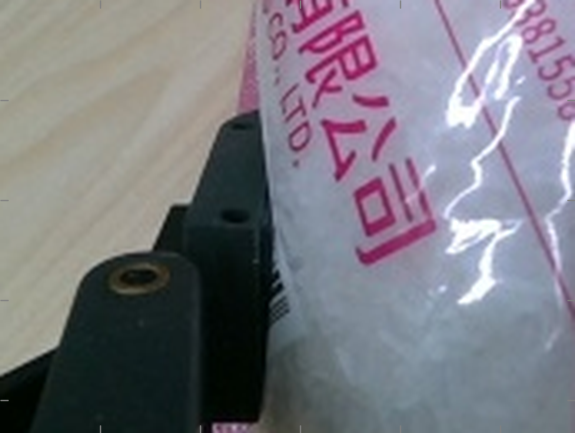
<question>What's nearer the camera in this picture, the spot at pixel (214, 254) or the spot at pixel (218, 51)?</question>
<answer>spot at pixel (214, 254)</answer>
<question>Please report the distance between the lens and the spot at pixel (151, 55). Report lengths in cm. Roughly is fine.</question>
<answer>17</answer>
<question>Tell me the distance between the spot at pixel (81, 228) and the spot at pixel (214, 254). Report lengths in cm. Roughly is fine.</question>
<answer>9</answer>
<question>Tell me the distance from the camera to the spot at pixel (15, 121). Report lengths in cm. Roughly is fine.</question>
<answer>18</answer>
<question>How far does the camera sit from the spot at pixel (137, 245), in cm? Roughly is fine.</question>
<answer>15</answer>
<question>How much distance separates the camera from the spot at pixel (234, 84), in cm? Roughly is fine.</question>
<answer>16</answer>
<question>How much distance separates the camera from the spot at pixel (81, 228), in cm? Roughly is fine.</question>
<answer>16</answer>
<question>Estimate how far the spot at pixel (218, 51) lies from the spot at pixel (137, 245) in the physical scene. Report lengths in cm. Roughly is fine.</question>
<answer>5</answer>
